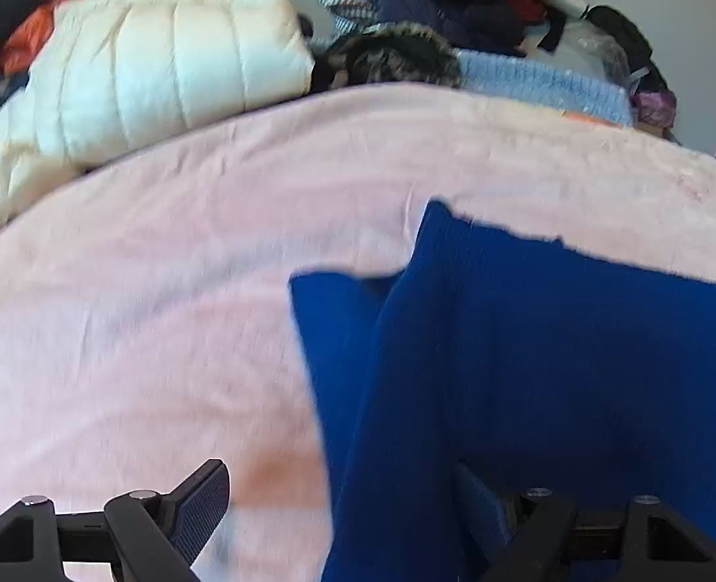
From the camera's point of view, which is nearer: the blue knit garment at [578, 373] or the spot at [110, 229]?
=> the blue knit garment at [578, 373]
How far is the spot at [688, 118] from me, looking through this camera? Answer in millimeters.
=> ~1720 millimeters
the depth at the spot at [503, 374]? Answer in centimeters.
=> ~20.0 centimeters
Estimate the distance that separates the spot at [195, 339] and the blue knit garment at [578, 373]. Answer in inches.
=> ~7.0 inches
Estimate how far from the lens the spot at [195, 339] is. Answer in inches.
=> ~9.0 inches
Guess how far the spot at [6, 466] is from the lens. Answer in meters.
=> ~0.178 meters
